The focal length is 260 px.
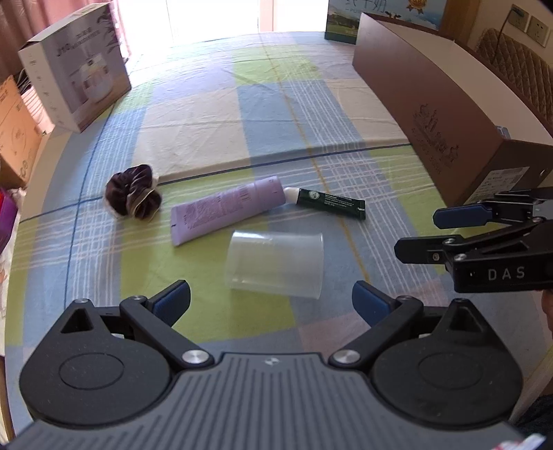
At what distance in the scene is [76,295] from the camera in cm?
19.4

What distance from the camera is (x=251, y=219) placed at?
0.244 metres

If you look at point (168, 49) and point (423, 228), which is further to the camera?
point (168, 49)

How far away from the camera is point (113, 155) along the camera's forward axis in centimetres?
29.0

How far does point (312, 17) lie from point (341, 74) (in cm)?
141.2

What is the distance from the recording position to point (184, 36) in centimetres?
125.3

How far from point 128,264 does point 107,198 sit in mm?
69

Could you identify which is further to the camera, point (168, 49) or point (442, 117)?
point (168, 49)

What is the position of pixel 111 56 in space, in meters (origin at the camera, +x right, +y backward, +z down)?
(-0.265, -0.296, -0.269)

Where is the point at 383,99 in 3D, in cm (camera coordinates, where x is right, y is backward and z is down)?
(17.4, -35.1, -19.4)

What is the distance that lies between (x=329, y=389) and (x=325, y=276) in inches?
6.65

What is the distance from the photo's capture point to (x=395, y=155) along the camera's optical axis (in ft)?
0.977

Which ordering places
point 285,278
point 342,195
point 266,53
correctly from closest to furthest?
1. point 285,278
2. point 342,195
3. point 266,53

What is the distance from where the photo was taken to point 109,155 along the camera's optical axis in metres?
0.290

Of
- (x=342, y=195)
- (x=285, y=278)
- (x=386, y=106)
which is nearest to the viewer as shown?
(x=285, y=278)

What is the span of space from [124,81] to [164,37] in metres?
1.279

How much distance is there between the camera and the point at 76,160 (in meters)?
0.289

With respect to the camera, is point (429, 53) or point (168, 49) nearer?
point (429, 53)

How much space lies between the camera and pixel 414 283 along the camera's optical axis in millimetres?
210

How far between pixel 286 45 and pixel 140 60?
1.095 feet

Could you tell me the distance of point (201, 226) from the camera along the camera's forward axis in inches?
8.95

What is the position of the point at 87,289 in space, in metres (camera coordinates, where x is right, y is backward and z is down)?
(-0.181, -0.198, 0.066)

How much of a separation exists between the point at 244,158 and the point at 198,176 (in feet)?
0.182
